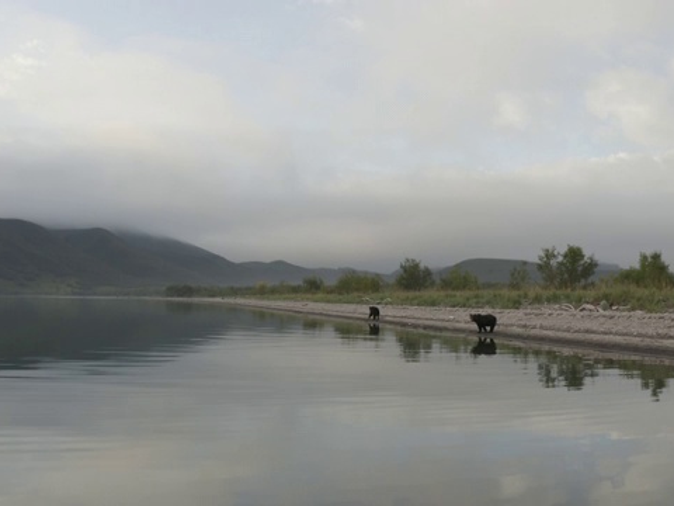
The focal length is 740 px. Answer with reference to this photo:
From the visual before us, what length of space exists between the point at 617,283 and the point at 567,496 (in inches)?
2321

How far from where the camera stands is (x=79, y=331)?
130ft

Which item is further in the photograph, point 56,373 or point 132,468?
point 56,373

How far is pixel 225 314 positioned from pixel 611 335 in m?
48.4

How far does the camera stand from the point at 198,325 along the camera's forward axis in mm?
47138

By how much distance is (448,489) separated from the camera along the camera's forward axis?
7548 millimetres

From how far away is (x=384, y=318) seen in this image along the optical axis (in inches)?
2172

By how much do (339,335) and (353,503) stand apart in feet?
96.3

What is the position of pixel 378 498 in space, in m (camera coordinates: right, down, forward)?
(0.41, 2.40, 7.22)

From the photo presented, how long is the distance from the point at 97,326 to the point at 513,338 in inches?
983

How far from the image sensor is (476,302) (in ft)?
208

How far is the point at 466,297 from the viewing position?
68.3 meters

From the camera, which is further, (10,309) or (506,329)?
(10,309)

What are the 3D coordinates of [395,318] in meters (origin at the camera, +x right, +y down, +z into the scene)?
(4.20, 4.69, 52.82)

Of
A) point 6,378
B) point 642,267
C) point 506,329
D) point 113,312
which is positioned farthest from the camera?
point 113,312

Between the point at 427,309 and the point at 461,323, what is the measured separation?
2086cm

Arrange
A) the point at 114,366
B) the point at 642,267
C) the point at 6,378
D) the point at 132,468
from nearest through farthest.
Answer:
1. the point at 132,468
2. the point at 6,378
3. the point at 114,366
4. the point at 642,267

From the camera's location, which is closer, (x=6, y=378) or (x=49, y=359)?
(x=6, y=378)

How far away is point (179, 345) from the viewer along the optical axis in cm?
2934

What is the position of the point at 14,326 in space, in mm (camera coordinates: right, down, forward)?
(-18548, 4256, 43547)

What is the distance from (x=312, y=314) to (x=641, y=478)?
64.2m

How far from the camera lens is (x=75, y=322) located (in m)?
50.4

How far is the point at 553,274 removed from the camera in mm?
71925
